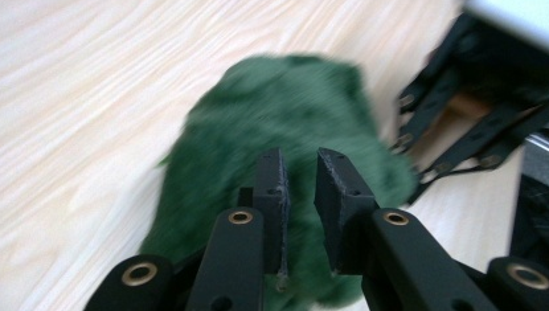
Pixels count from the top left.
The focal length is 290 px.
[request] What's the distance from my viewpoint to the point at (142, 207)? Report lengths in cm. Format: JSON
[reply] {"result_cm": 17.7}
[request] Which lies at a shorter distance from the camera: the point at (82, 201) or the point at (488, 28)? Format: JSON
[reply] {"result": "point at (488, 28)"}
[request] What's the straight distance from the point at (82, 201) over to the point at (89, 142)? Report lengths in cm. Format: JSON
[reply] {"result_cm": 4.2}
